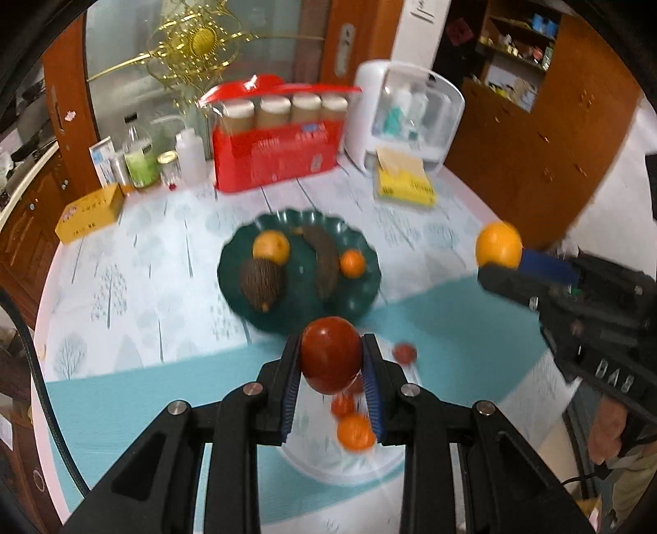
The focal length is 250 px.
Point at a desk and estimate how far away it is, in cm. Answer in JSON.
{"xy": [136, 279], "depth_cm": 33.3}
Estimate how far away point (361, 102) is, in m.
0.464
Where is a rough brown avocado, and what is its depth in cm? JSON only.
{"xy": [261, 284], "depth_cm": 30.4}
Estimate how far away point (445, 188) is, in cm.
62.6
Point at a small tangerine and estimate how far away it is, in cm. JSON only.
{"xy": [352, 263], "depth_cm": 36.6}
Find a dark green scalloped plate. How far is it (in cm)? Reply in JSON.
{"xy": [361, 296], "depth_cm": 36.0}
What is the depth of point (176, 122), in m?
0.388
